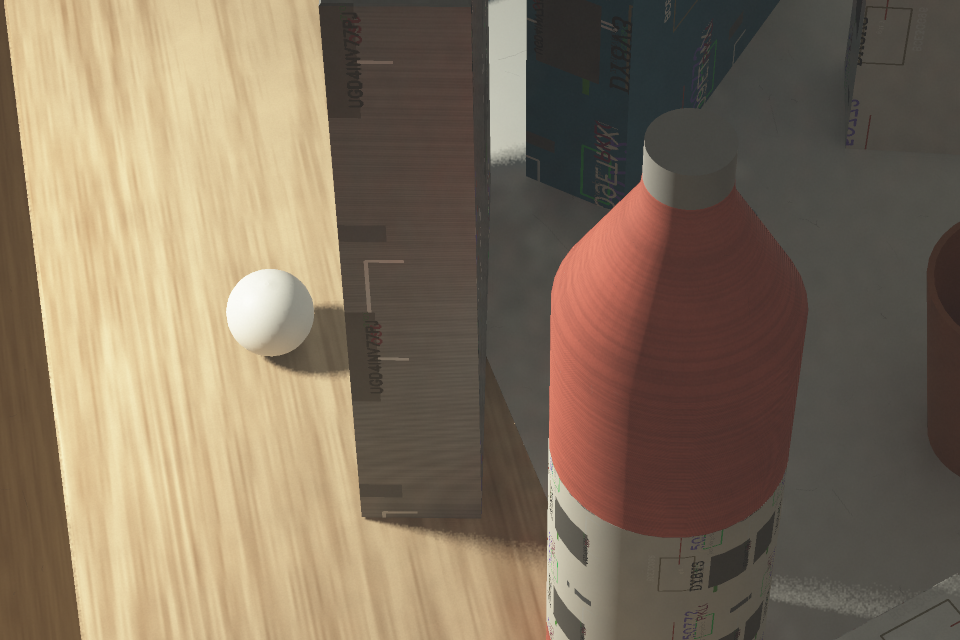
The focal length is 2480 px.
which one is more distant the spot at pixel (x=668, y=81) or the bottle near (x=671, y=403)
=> the spot at pixel (x=668, y=81)
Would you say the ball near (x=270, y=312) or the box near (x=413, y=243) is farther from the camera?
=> the ball
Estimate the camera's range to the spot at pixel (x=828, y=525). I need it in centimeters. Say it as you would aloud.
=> one hundred seven centimetres
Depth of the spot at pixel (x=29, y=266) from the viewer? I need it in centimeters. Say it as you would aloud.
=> two hundred twenty-five centimetres
